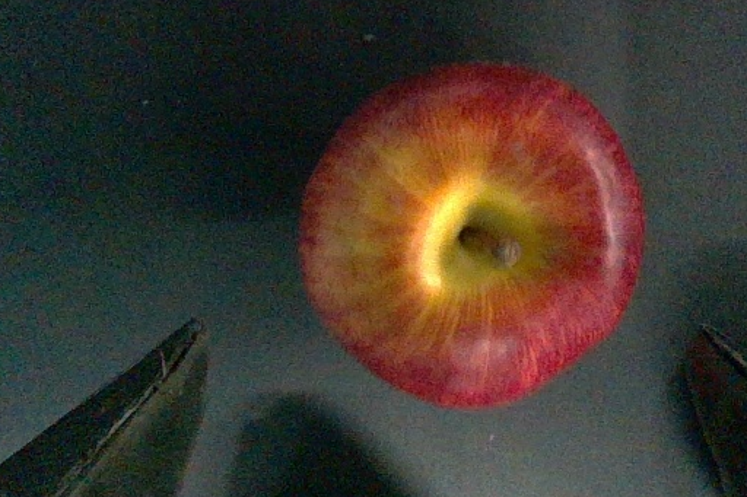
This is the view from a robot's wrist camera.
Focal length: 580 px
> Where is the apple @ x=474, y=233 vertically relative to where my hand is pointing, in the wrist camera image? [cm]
Measured in the wrist cam image, the apple @ x=474, y=233's vertical distance from the end effector's aim line is 1.0 centimeters up.
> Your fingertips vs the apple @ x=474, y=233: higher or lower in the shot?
In the shot, the fingertips appear lower than the apple @ x=474, y=233.
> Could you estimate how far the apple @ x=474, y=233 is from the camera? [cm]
Looking through the camera, the apple @ x=474, y=233 is about 11.3 centimeters away.
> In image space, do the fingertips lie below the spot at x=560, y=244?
Yes.
